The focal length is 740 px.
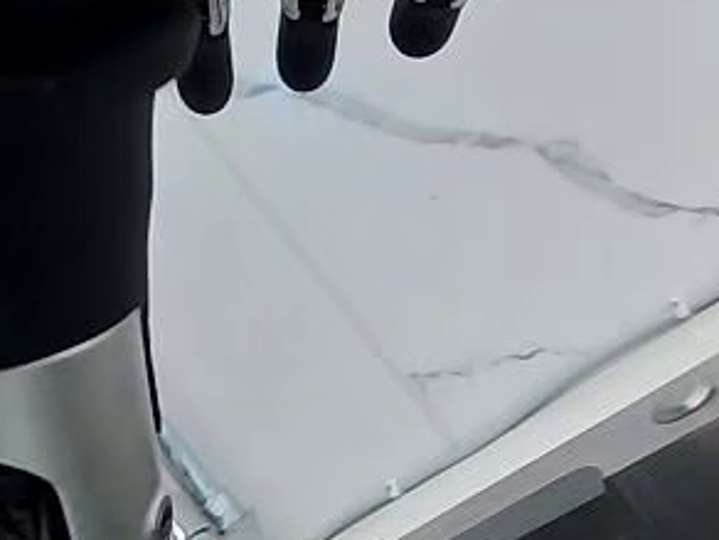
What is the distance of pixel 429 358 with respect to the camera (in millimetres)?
510

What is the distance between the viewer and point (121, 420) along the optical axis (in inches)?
2.34

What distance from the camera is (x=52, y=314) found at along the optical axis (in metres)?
0.05

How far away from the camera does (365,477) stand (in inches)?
20.54

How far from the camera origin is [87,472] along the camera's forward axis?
0.06 meters

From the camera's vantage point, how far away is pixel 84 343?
52 mm

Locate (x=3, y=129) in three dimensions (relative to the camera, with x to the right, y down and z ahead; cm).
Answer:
(-2.1, -0.8, 4.2)

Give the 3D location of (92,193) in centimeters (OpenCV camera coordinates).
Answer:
(-1.8, -0.5, 4.8)

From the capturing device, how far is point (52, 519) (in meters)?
0.06

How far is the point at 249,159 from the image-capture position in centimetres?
48.2

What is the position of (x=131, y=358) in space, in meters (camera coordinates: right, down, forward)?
(-0.018, 0.007, 0.056)

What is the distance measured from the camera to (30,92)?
42 millimetres
